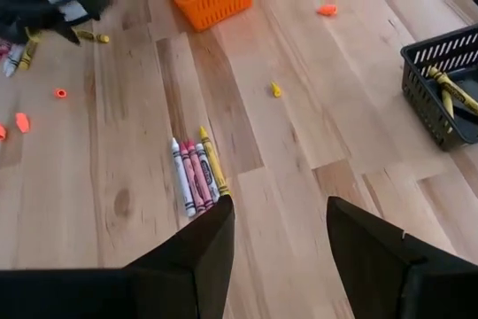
Operator: Should a person facing the camera turn left to look at the yellow paper-wrapped crayon at x=450, y=87?
Robot: yes
Operator: If a pointer landed on the pink crayon at x=200, y=176 when it was meant for the yellow paper-wrapped crayon at x=450, y=87, which direction would correct it, right or left?
Robot: right
